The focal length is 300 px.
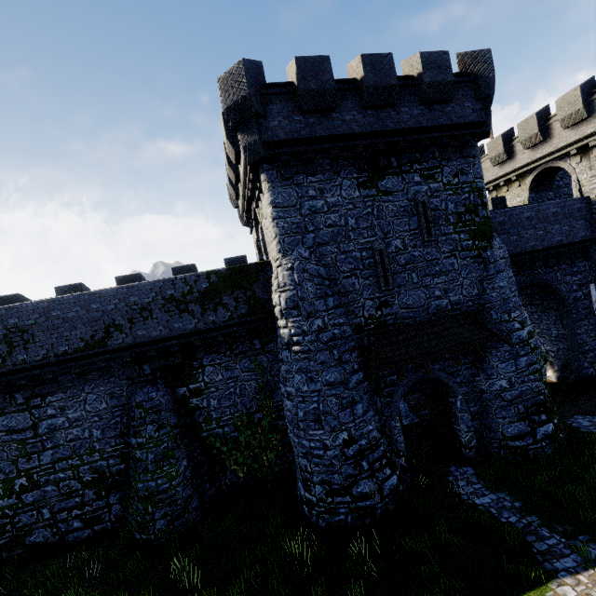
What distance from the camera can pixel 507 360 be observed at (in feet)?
41.9

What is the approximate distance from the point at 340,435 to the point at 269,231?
840 centimetres

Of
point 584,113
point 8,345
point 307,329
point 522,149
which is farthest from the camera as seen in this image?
point 522,149

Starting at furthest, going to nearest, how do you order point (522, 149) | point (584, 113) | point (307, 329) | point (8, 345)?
point (522, 149) > point (584, 113) > point (8, 345) > point (307, 329)

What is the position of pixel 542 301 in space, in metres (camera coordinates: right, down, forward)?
(15.89, 0.21, 19.38)

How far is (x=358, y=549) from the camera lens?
32.0ft

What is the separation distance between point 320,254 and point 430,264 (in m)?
4.88

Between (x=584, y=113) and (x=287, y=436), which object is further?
(x=584, y=113)

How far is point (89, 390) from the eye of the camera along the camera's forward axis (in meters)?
12.9

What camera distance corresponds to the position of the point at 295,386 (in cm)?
1123

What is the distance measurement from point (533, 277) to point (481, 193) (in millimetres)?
8139

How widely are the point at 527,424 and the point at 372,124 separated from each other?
14097mm

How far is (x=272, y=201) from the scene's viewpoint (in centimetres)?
1152

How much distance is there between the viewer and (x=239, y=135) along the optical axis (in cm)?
1114

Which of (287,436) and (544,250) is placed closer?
(287,436)

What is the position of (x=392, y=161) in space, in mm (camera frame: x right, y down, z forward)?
(3945, -5694, 12438)

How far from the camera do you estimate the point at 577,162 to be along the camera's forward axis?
59.7 feet

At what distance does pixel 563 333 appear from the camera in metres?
18.7

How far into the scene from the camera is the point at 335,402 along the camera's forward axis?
10.8m

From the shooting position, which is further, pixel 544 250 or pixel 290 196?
pixel 544 250

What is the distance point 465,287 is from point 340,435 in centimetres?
829

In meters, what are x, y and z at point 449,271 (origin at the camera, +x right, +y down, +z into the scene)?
(6.57, -1.15, 12.94)

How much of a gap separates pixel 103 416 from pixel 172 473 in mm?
4011
